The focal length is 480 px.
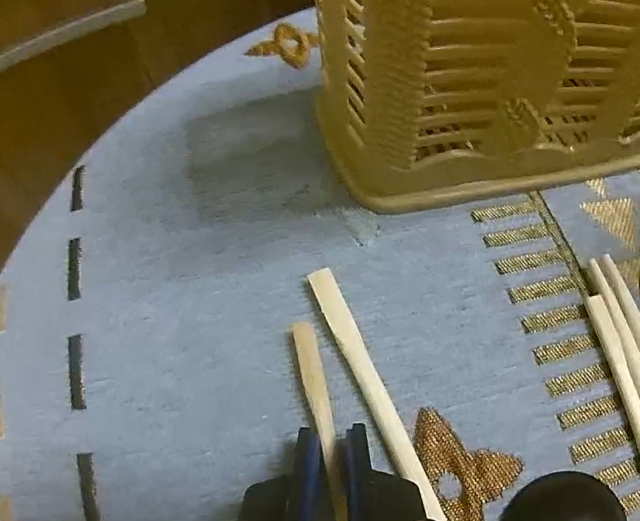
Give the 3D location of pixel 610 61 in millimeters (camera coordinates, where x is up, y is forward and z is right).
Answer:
(66, 120, 89)

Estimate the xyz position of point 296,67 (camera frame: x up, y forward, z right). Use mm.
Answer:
(92, 214, -11)

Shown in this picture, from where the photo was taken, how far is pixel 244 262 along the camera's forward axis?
161 mm

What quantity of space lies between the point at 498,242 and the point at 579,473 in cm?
8.2

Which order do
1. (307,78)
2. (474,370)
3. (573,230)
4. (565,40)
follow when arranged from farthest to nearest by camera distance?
(307,78)
(573,230)
(474,370)
(565,40)

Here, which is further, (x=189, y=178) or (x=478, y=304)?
(x=189, y=178)

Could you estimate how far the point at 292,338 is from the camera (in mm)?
146

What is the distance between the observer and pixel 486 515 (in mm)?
114

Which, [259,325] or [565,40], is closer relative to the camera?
[565,40]

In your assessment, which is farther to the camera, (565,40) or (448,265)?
(448,265)

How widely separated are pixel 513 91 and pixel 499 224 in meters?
0.052

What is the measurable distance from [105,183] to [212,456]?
0.402 feet

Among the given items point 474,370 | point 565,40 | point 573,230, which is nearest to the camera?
point 565,40

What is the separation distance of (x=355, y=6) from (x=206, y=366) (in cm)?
11.2

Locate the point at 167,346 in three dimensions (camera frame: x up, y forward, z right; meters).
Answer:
(-0.027, 0.147, -0.049)

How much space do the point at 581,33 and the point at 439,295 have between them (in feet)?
0.307

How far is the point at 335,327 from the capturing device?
5.69 inches

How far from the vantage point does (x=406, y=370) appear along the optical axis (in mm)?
138

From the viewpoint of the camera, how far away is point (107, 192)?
18.4 cm

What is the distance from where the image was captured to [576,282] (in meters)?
0.149

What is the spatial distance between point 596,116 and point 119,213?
181 mm

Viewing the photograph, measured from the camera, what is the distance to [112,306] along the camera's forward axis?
0.156 m

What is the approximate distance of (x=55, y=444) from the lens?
0.431ft
